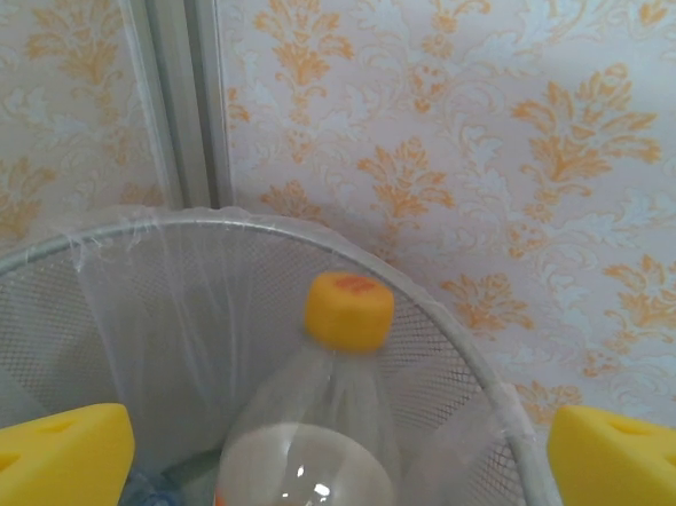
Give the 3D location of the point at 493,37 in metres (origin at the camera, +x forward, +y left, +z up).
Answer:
(0.189, -0.065, 0.090)

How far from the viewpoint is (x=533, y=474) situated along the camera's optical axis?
0.153 meters

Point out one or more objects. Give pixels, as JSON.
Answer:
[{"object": "orange-capped clear bottle", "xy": [350, 311]}]

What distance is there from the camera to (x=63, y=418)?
0.082 meters

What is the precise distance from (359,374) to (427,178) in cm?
11.2

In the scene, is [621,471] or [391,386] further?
[391,386]

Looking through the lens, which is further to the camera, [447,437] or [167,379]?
[167,379]

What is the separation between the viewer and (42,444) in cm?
7.1

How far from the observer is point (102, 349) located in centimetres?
25.0

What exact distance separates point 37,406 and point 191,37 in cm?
21.9

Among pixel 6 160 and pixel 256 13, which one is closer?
pixel 6 160

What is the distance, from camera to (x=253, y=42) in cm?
25.2

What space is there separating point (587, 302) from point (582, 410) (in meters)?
0.182

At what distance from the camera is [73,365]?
0.798 feet

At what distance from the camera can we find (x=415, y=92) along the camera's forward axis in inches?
8.72

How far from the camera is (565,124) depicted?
0.195 meters

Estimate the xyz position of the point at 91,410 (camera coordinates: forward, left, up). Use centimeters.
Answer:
(8.5, 4.7, -3.0)

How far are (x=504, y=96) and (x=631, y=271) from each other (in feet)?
0.351
